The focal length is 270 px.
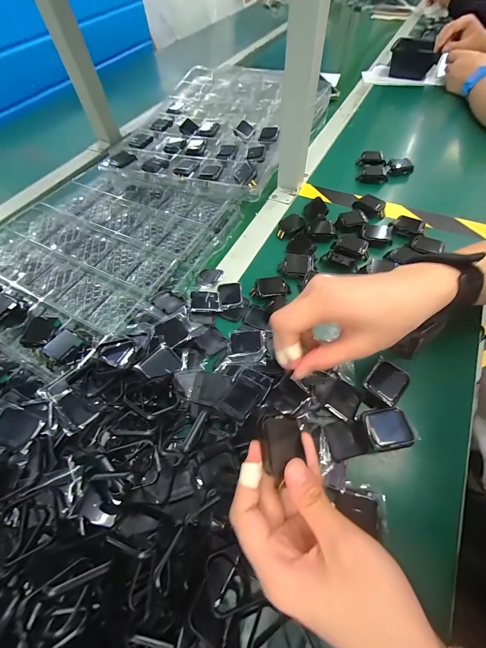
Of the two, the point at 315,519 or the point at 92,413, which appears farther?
the point at 92,413

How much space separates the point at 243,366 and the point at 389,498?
7.62 inches

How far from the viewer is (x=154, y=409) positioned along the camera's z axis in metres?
0.275

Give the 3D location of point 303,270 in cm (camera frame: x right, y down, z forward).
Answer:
(8.2, -7.3, 36.2)

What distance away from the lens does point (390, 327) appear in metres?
0.184

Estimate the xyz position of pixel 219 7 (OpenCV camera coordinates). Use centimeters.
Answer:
(-10.4, -138.2, 116.2)

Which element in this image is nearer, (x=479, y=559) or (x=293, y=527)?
(x=293, y=527)

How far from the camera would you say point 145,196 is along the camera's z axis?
47.6cm

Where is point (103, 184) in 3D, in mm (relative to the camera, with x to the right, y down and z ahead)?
(-260, -259, 494)

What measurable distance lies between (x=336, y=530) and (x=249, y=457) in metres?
0.062

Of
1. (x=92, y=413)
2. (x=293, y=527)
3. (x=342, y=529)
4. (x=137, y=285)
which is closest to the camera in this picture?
(x=342, y=529)

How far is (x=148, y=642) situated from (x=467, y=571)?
8.95 inches

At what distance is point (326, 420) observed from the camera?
0.876 feet

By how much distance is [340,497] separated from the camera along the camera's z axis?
0.775ft

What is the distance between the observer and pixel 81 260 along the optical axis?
0.393m

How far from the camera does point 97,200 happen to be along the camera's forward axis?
462 mm

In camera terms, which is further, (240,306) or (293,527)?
(240,306)

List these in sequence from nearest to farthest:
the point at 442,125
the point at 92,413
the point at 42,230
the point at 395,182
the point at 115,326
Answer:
the point at 92,413 → the point at 115,326 → the point at 42,230 → the point at 395,182 → the point at 442,125

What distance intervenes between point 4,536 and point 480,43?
1.278m

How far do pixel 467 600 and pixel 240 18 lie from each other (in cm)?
181.7

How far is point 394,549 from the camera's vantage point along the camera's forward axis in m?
0.235

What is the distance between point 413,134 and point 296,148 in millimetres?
421

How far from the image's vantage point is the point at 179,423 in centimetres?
26.6
